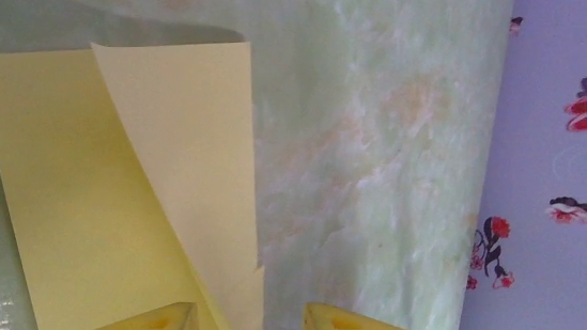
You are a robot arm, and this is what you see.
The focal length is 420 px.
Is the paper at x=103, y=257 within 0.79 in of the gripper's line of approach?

no

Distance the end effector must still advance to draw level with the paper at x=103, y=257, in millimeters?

32

